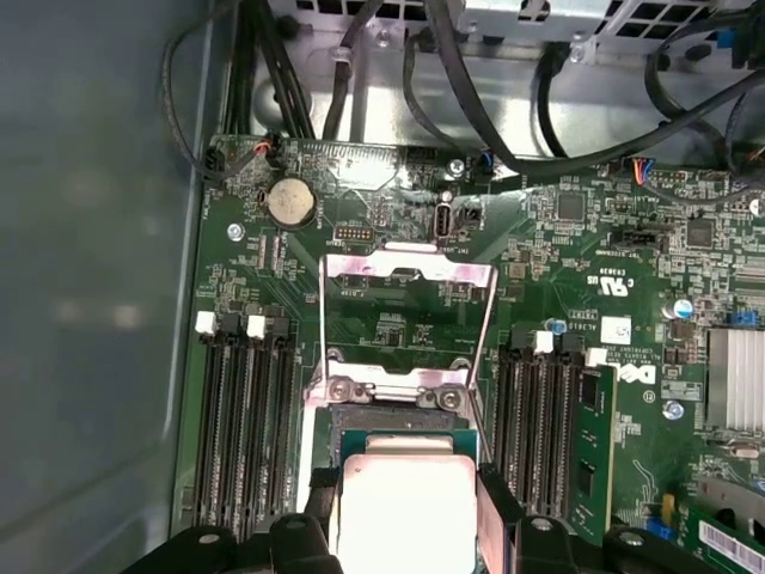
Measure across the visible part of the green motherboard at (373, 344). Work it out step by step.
True size ~ 22.5 cm
Edge pixels: (190, 333), (709, 367)
Apparent size = sqrt((709 - 190)**2 + (367 - 333)**2) = 520 px
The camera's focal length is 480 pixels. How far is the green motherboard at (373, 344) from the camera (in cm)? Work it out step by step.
Depth = focal length * true size / apparent size = 480 * 22.5 / 520 = 20.8 cm
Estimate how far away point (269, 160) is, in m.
0.20
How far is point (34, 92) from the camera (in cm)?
11.0
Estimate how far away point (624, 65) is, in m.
0.23
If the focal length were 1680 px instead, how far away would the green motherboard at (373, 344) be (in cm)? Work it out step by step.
Depth = focal length * true size / apparent size = 1680 * 22.5 / 520 = 72.7 cm
